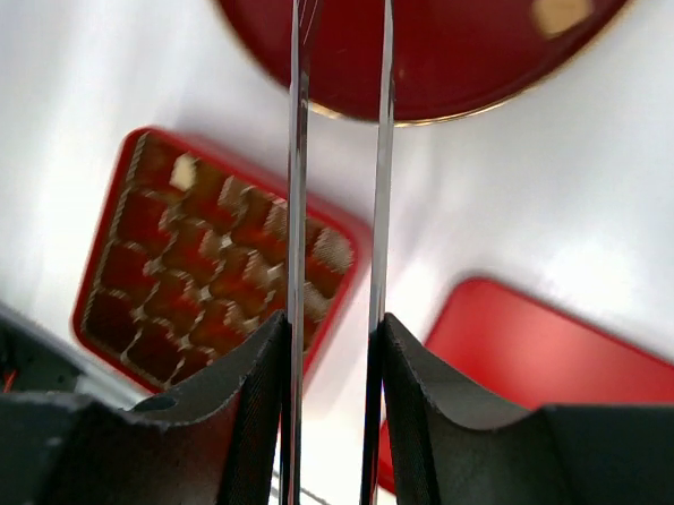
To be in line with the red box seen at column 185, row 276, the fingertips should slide 4.5 inches to the left.
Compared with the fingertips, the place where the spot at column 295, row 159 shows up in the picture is higher.
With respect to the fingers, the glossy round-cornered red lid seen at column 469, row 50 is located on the right.
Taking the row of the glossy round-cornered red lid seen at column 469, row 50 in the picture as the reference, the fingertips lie below it.
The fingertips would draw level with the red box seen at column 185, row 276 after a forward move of 4.8 inches.
